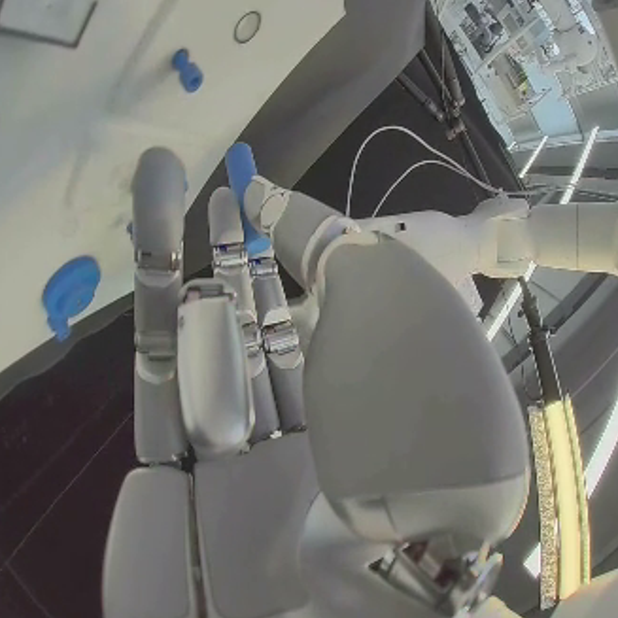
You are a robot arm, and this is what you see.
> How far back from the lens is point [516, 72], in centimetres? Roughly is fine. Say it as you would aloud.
One hundred eighty-three centimetres
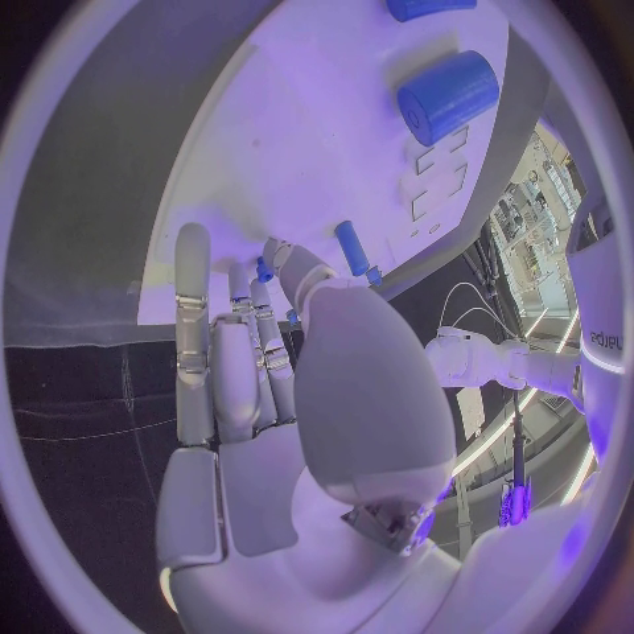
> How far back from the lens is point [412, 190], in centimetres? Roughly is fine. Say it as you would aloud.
Thirteen centimetres
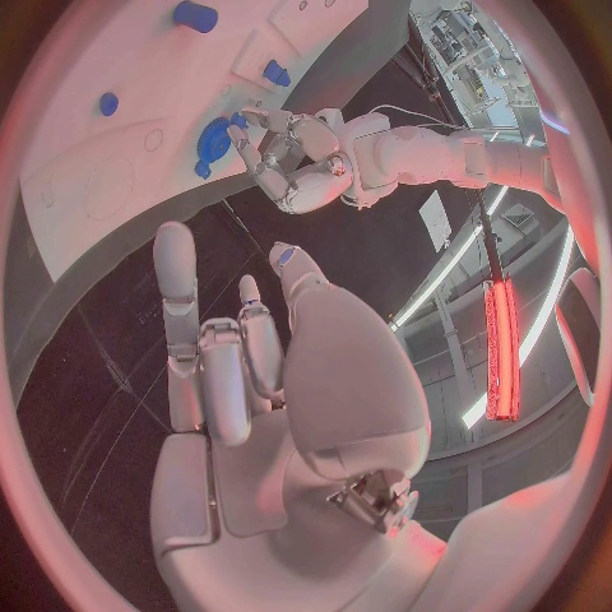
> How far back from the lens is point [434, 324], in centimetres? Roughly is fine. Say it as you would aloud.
Two hundred thirty-eight centimetres
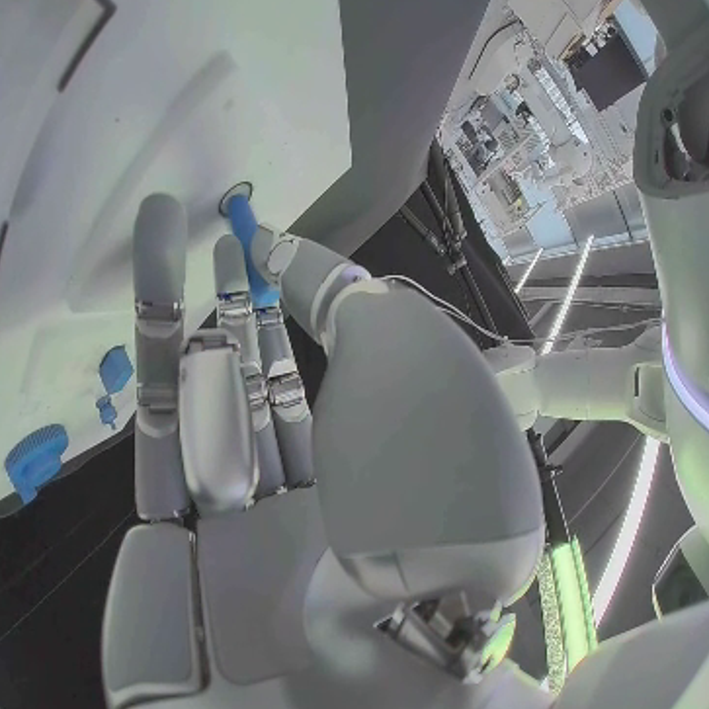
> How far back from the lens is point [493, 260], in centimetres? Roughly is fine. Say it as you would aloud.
One hundred forty-three centimetres
